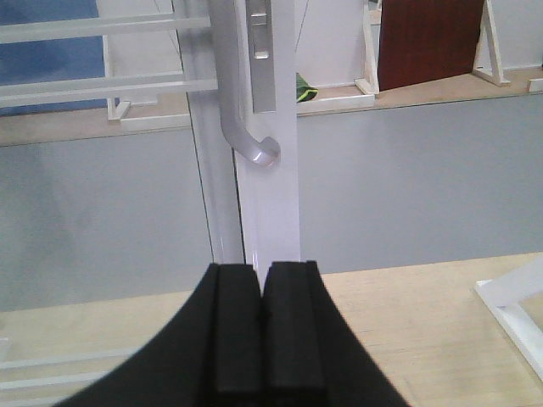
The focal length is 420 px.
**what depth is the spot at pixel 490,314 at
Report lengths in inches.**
around 46.8 in

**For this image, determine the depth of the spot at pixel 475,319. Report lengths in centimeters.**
around 117.9 cm

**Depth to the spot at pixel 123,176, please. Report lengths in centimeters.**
around 53.6 cm

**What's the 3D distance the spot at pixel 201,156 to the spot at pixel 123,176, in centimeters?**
around 11.8 cm

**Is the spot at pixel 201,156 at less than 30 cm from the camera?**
no

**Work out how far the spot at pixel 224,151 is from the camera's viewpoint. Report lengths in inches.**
around 19.1 in

